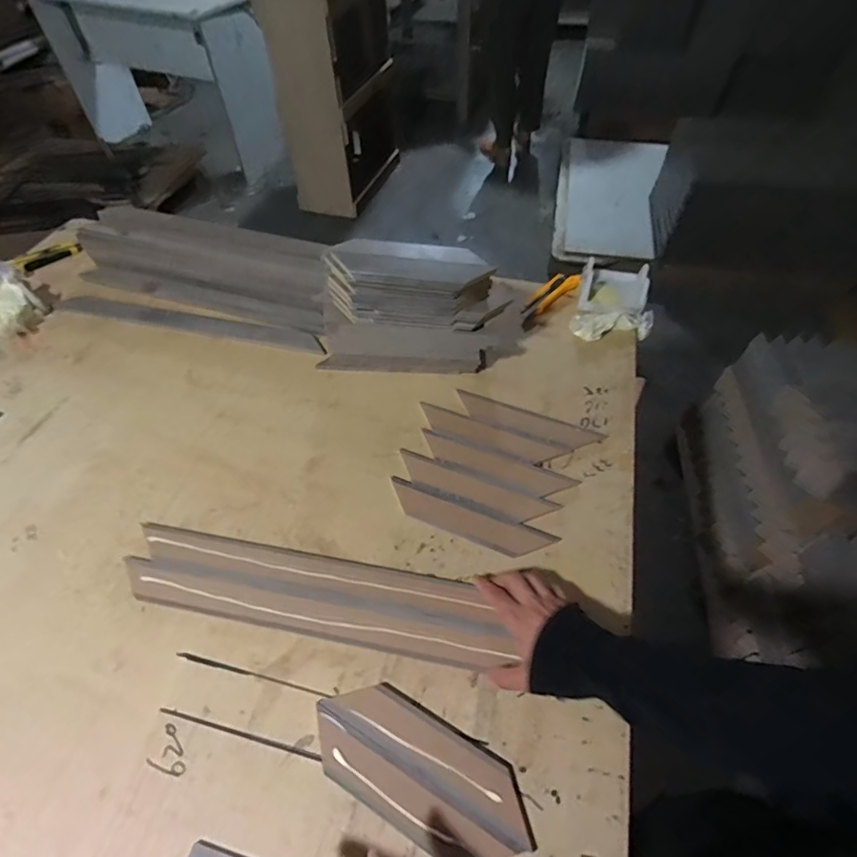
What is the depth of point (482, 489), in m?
0.656
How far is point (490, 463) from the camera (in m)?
0.667
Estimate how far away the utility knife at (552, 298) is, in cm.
89.5
